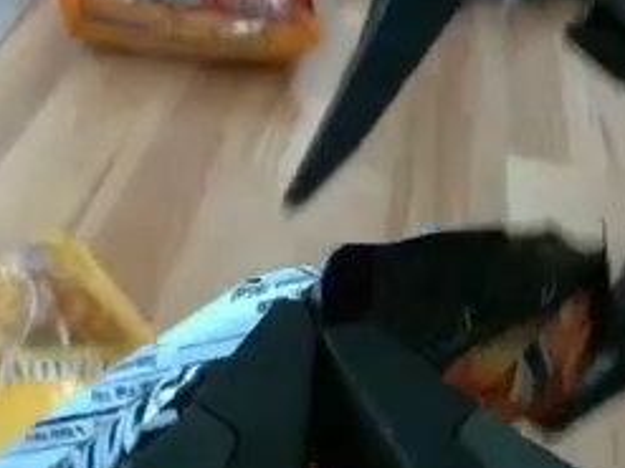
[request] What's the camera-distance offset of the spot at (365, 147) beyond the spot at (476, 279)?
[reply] 24.6 centimeters
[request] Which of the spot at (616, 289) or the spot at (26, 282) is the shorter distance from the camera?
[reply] the spot at (616, 289)
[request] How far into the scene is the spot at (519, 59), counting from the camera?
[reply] 48.7 centimeters
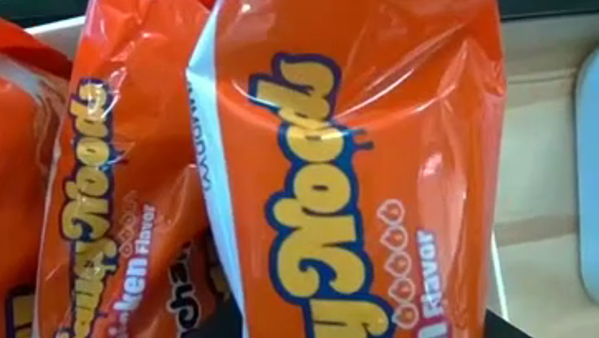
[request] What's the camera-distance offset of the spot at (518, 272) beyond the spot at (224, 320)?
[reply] 15.3 centimeters
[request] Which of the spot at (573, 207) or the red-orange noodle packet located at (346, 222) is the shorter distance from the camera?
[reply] the red-orange noodle packet located at (346, 222)
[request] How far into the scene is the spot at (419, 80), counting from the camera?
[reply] 6.7 centimeters
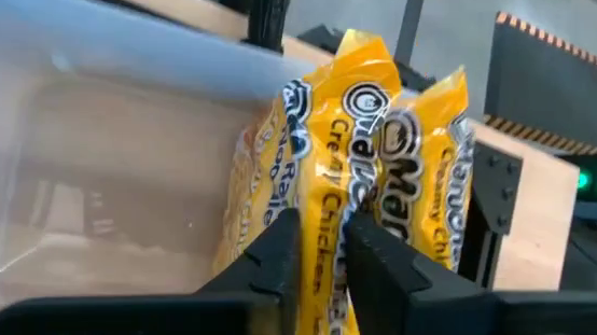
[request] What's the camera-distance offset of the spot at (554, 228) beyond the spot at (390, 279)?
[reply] 26.4 centimeters
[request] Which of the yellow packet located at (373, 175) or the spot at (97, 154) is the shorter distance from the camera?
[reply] the yellow packet located at (373, 175)
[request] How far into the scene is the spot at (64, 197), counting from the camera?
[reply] 17.4 centimeters
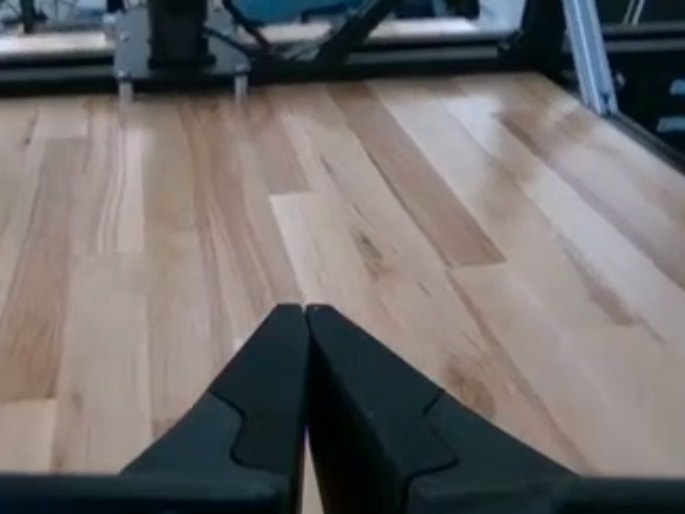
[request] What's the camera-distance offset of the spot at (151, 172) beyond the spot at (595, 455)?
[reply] 17.6 centimeters
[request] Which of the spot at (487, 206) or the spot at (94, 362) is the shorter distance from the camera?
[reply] the spot at (94, 362)
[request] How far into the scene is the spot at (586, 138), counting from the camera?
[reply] 59.8 centimeters
